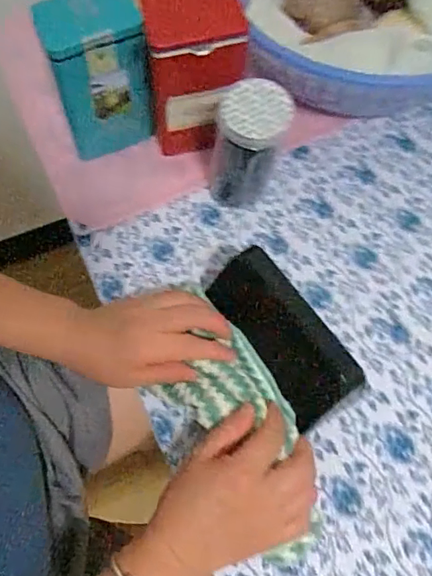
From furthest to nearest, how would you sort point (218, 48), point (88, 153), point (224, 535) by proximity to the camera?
1. point (88, 153)
2. point (218, 48)
3. point (224, 535)

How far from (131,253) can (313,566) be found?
0.29 m

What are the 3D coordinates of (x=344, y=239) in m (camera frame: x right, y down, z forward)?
(0.120, -0.047, 0.487)

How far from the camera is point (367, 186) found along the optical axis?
515mm

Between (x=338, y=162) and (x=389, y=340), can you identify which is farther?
(x=338, y=162)

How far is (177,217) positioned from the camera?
0.49 m

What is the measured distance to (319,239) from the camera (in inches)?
19.13

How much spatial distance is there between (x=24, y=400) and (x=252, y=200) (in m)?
0.28

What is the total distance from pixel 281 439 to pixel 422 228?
0.853ft

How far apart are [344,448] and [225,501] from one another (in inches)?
4.91

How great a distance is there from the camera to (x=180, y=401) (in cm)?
38.2

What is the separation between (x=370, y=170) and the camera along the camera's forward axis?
20.54 inches

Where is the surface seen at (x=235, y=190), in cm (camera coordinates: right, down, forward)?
(1.8, -10.0, 50.9)

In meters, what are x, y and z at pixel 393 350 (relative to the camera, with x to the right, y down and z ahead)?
(0.148, 0.053, 0.446)

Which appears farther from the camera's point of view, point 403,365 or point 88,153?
point 88,153

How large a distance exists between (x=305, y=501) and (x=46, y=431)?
21.5 centimetres

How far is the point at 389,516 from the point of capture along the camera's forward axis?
393 millimetres

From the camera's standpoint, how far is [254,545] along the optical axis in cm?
34.7

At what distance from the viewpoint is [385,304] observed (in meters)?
0.46

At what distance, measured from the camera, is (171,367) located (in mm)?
388

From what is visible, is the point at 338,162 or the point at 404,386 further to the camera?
the point at 338,162

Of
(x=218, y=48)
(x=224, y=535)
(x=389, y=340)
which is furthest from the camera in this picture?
(x=389, y=340)

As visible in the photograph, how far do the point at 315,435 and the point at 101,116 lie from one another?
345 mm
